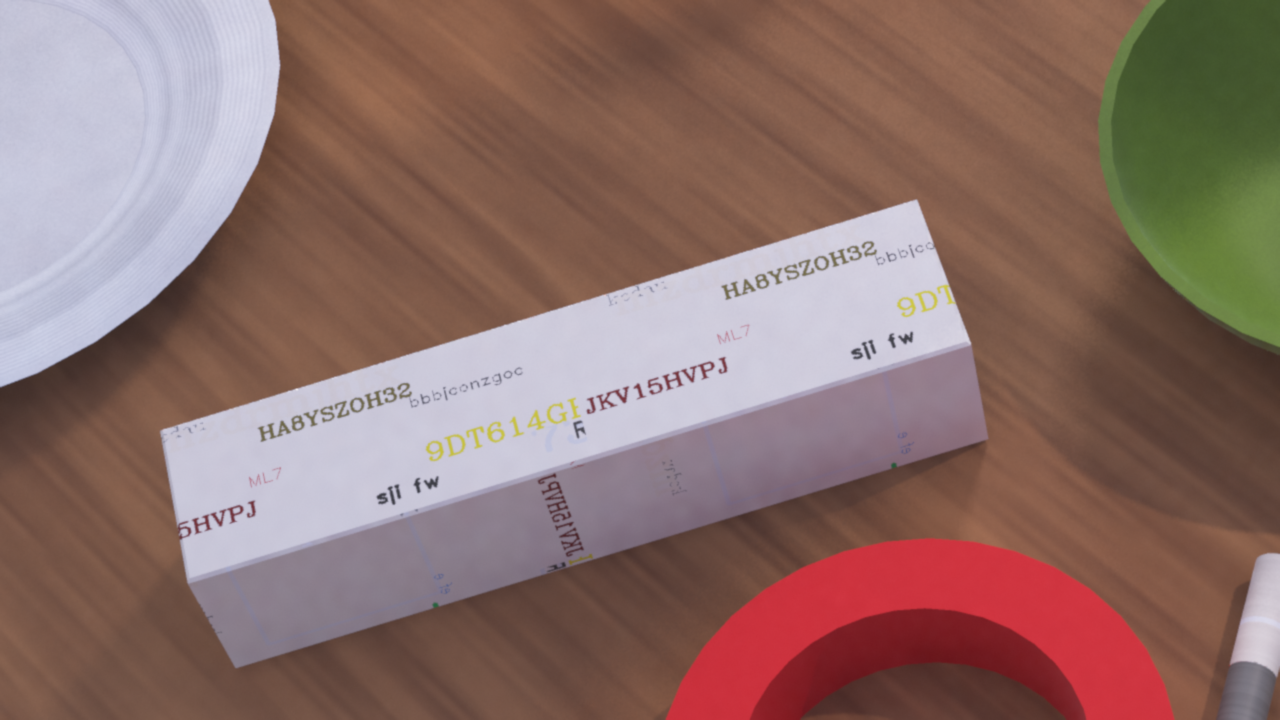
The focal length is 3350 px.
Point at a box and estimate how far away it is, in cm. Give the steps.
Position in the image: (573, 435)
Endpoints: (182, 553), (960, 317)
Size in the image = sqrt((960 - 182)^2 + (553 - 317)^2) = 813 px
Actual size: about 18.5 cm
Distance from the camera = focal length * actual size / size in the image = 3350 * 18.5 / 813 = 76.2 cm
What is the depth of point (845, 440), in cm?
77.4
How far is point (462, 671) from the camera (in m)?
0.78
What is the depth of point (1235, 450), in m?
0.77
